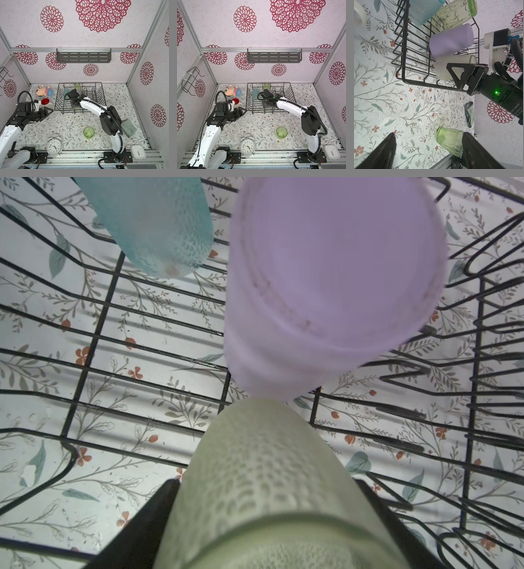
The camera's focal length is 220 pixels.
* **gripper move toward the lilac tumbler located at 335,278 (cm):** right by 1.8, up by 8.1, back by 0.4
